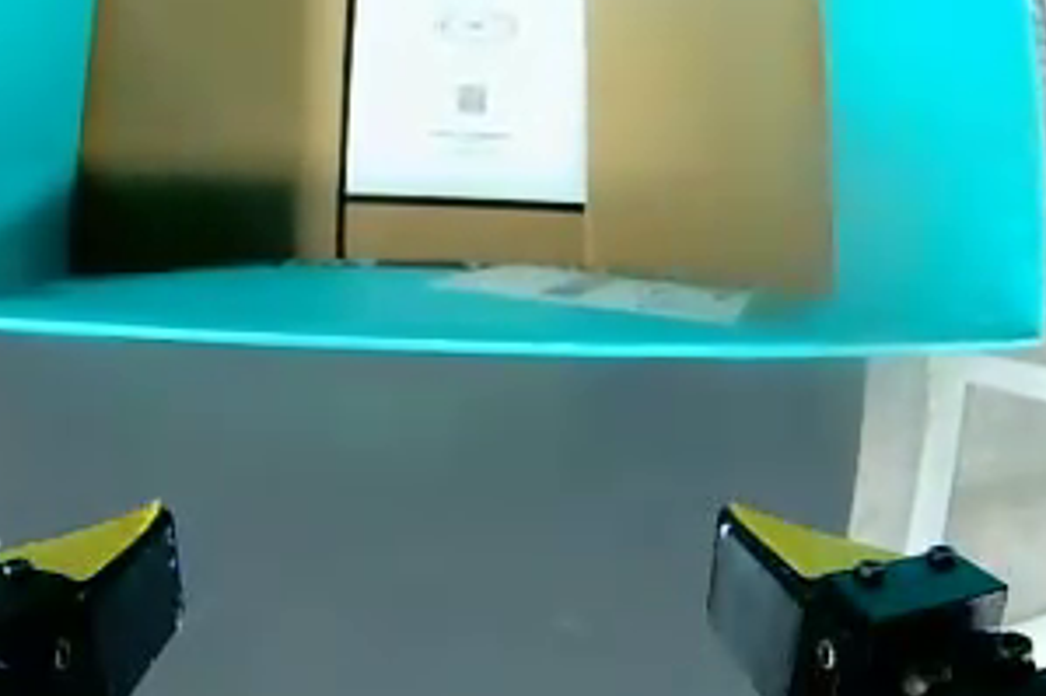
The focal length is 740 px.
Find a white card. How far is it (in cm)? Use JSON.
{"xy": [467, 82], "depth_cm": 34.6}
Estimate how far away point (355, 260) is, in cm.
34.6
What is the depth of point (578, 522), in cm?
35.2
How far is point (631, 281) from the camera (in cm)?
32.5
